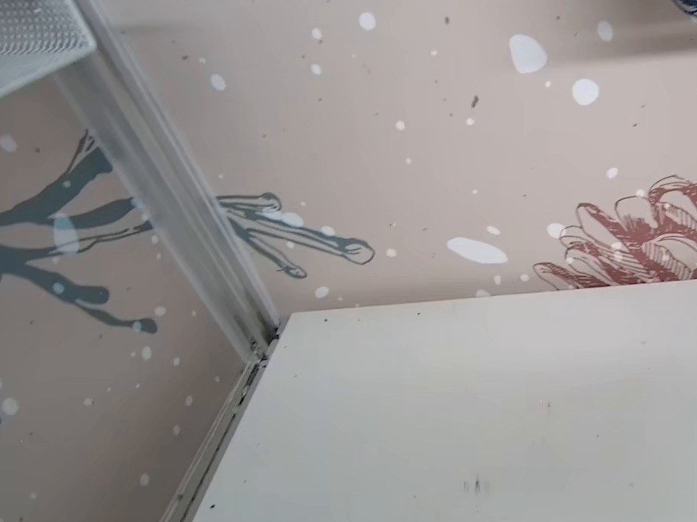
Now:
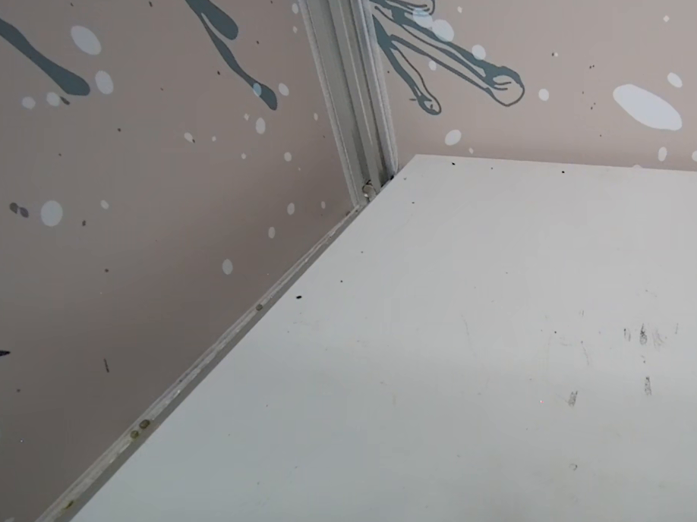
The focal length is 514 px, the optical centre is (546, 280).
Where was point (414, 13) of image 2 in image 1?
[263, 211]
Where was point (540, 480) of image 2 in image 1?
out of view
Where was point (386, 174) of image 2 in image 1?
[269, 332]
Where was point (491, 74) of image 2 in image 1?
[343, 244]
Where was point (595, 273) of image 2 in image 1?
[444, 427]
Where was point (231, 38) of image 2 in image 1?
[105, 301]
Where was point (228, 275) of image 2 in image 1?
[146, 485]
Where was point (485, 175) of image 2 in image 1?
[354, 328]
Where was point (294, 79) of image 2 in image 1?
[168, 296]
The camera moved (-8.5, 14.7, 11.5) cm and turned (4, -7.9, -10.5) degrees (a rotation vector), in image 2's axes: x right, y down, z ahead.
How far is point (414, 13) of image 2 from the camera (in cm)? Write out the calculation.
Match in image 1: (263, 211)
Lens distortion: small, but non-square pixels can throw off triangulation
Estimated depth ≈ 45.4 cm
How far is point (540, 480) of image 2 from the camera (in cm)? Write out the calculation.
Match in image 1: out of view, so can't triangulate
Estimated depth ≈ 22.4 cm
